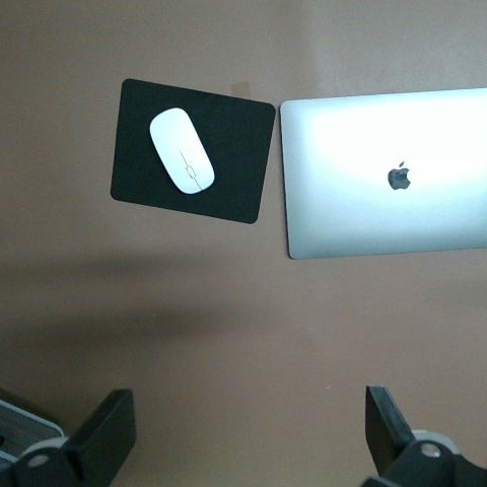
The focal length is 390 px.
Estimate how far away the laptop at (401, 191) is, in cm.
52.2
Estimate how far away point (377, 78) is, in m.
0.51
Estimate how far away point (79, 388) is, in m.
0.59
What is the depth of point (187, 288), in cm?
56.3
